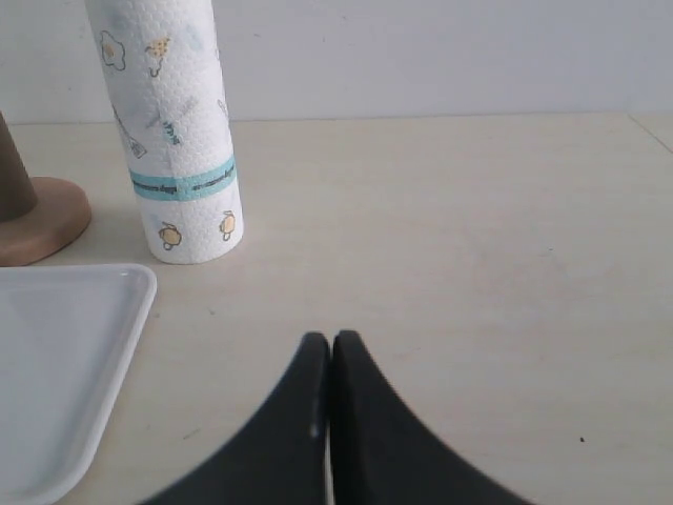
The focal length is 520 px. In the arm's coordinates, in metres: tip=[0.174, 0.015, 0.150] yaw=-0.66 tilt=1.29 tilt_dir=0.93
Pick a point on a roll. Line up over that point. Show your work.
Roll: at (158, 44)
Going straight down, the gripper lands: below the picture
Offset right in the picture: about -0.111 m
Offset up in the picture: about 0.262 m
Picture right, in the arm's axes = (cos(yaw), sin(yaw)) = (cos(-0.66), sin(-0.66)) = (0.790, -0.613)
Picture up, in the arm's axes = (-sin(yaw), cos(yaw)) = (0.613, 0.790)
Move = offset right * picture right + offset up * picture up = -0.111 * (0.790, -0.613) + 0.262 * (0.613, 0.790) = (0.073, 0.275) m
Goal = tip + move = (0.174, 0.015) + (0.073, 0.275) = (0.247, 0.290) m
Distance to move = sqrt(0.073^2 + 0.275^2) = 0.285 m
Already lined up (within 0.02 m)? 0.285 >= 0.02, so no
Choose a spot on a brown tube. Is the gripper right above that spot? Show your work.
Brown tube: at (17, 194)
Going straight down, the gripper lands: below the picture
Offset right in the picture: about -0.282 m
Offset up in the picture: about 0.311 m
Picture right, in the arm's axes = (cos(yaw), sin(yaw)) = (cos(-0.66), sin(-0.66)) = (0.790, -0.613)
Picture up, in the arm's axes = (-sin(yaw), cos(yaw)) = (0.613, 0.790)
Move = offset right * picture right + offset up * picture up = -0.282 * (0.790, -0.613) + 0.311 * (0.613, 0.790) = (-0.032, 0.419) m
Goal = tip + move = (0.174, 0.015) + (-0.032, 0.419) = (0.142, 0.434) m
Distance to move = sqrt((-0.032)^2 + 0.419^2) = 0.420 m
Lined up (within 0.02 m)? 0.420 >= 0.02, so no
